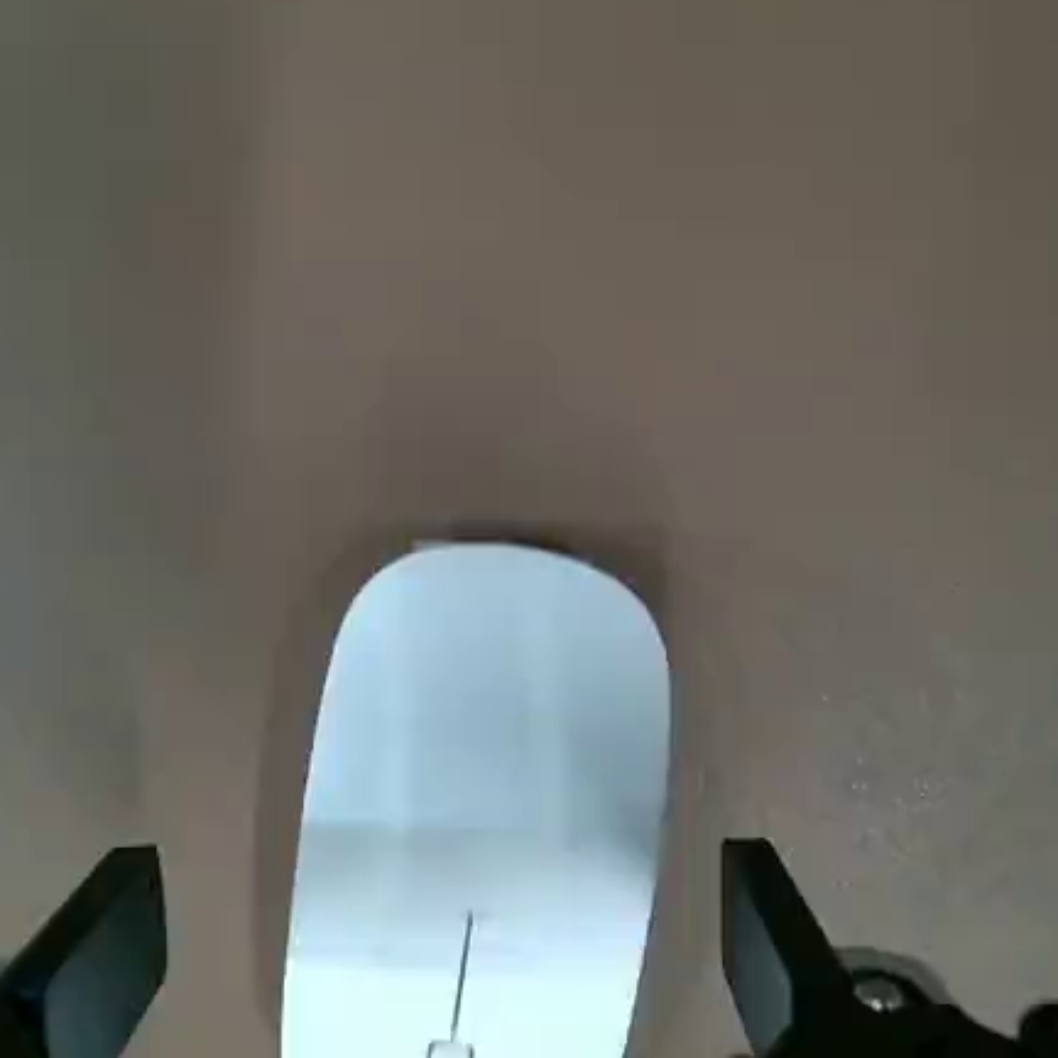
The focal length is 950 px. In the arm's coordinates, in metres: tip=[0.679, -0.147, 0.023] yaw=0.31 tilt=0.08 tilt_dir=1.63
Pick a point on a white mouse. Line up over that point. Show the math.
White mouse: at (478, 809)
Where the gripper would land: (450, 850)
Offset right in the image ≈ 0.004 m
Offset up in the image ≈ 0.007 m
Image right, in the arm's axes = (cos(yaw), sin(yaw)) = (cos(0.31), sin(0.31)) = (0.952, 0.305)
Image up, in the arm's axes = (-sin(yaw), cos(yaw)) = (-0.305, 0.952)
Move = offset right × image right + offset up × image up = 0.004 × (0.952, 0.305) + 0.007 × (-0.305, 0.952) = (0.002, 0.008) m
Target = tip + move = (0.679, -0.147) + (0.002, 0.008) = (0.681, -0.139) m
Distance to move = √(0.002² + 0.008²) = 0.008 m
Lined up already (within 0.02 m)? 0.008 < 0.02, so yes
